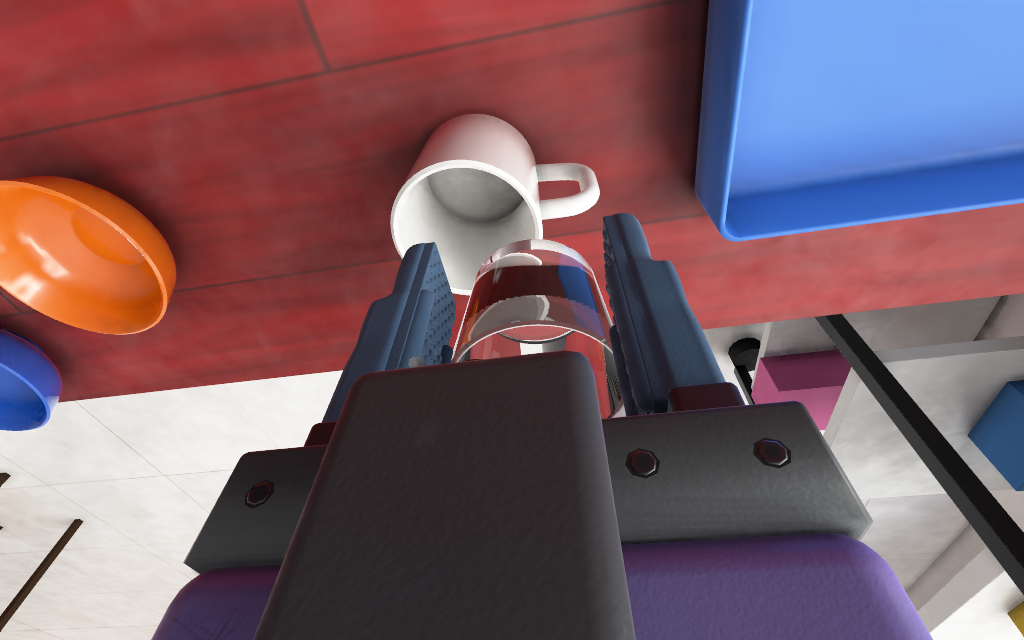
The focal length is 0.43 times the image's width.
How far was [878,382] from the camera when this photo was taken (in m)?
0.742

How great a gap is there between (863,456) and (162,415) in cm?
218.9

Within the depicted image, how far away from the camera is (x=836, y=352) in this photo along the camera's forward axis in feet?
3.910

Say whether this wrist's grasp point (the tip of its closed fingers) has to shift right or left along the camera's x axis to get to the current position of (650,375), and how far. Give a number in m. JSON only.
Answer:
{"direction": "right", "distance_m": 0.024}

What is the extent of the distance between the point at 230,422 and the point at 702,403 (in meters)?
2.030

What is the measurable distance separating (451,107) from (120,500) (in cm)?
275.8

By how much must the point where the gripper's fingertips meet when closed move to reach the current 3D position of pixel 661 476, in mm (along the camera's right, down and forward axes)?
(17, 41, -92)

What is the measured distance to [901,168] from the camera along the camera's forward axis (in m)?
0.315

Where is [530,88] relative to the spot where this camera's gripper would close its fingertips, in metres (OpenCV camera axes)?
(0.008, -0.129, 0.137)

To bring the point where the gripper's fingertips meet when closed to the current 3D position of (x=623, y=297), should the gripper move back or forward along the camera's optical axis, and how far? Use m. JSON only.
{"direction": "back", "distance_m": 0.045}

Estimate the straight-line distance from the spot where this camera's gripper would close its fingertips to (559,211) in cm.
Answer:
11.5

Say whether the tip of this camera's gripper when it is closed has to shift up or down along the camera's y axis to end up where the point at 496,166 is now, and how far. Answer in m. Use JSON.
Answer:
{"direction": "up", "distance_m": 0.060}

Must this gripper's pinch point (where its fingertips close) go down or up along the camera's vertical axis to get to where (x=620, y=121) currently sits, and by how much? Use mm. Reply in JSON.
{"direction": "up", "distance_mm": 113}

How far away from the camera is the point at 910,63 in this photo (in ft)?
0.906

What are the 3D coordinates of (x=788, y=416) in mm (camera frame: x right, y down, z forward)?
(41, 14, 68)

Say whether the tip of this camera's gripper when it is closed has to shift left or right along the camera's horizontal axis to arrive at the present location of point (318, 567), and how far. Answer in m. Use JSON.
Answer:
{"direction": "left", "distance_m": 0.021}

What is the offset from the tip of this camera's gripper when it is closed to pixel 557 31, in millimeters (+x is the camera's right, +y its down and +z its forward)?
(23, -153, 116)

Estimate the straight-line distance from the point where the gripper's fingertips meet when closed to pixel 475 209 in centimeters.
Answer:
19.8

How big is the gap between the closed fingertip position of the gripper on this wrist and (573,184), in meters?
0.198

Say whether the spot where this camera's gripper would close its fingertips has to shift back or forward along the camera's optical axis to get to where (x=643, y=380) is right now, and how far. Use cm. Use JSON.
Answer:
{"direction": "back", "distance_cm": 6.5}
